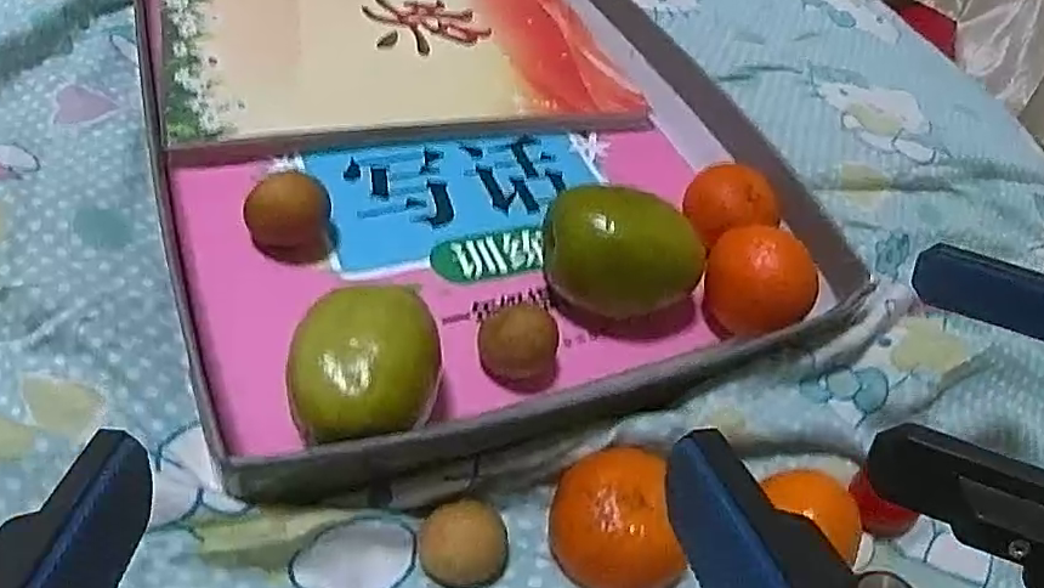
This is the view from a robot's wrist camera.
### For grasp planning: is the width of the green fruit located at (363,358) more than 8.5 centimeters?
No.

### Horizontally speaking, does the green fruit located at (363,358) need to move left or right to be in the middle of the image?
Right.

